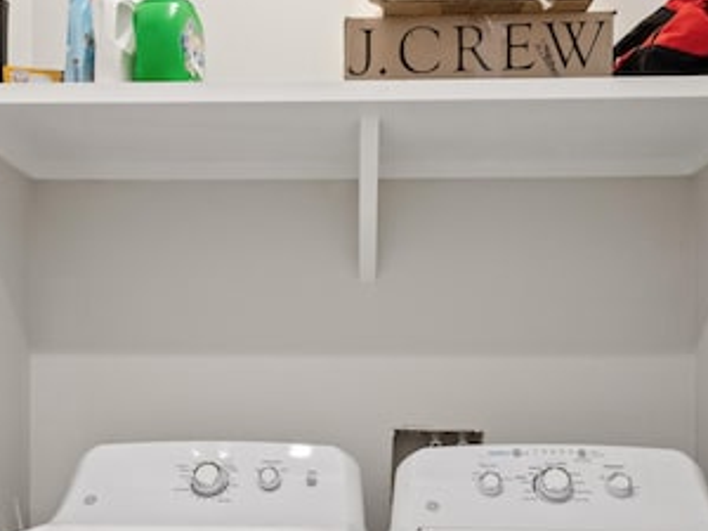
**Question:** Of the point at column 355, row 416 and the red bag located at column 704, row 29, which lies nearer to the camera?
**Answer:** The red bag located at column 704, row 29, by the look of it.

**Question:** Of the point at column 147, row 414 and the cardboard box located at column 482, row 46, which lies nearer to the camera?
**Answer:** The cardboard box located at column 482, row 46, by the look of it.

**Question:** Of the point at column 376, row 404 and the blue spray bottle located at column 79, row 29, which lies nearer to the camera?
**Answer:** The blue spray bottle located at column 79, row 29, by the look of it.

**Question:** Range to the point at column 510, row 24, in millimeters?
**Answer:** Approximately 1584 mm.

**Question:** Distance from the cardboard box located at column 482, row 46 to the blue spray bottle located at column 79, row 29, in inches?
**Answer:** About 26.0 in, straight-line.

